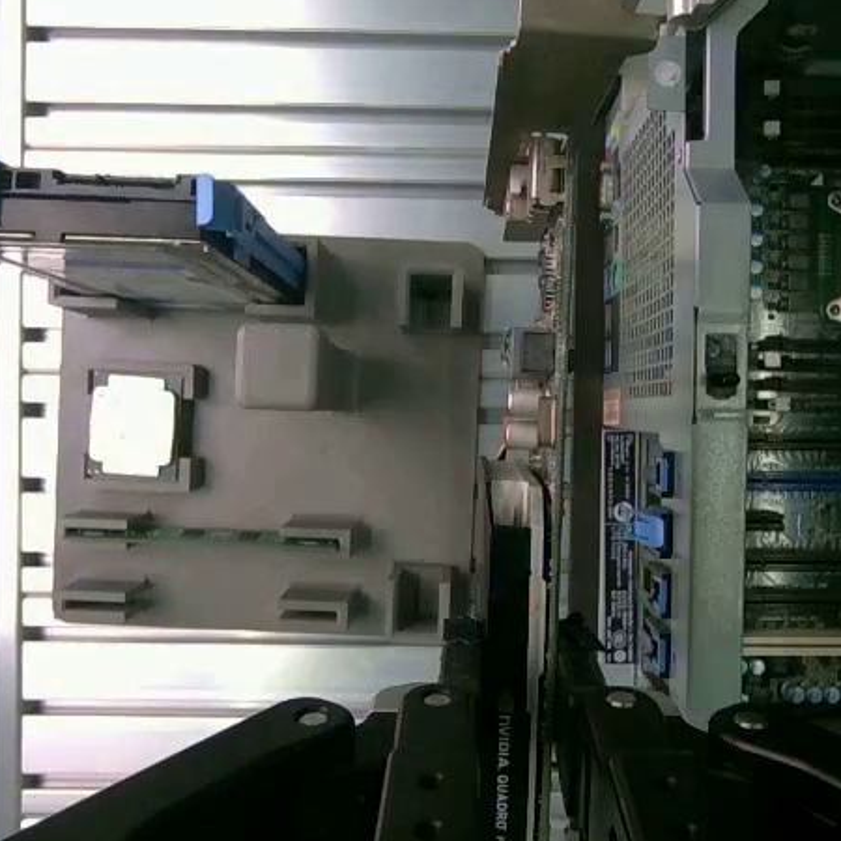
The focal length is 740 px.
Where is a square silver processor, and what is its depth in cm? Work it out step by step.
Pixel: (133, 408)
Endpoints: (129, 475), (136, 376)
Apparent span = sqrt((136 - 129)^2 + (475 - 376)^2) = 99 px
Real span ≈ 5.0 cm
Distance from the camera = focal length * real span / apparent span = 740 * 5.0 / 99 = 37.4 cm
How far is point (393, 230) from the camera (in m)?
0.391
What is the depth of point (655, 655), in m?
0.259
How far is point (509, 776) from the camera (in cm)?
13.5
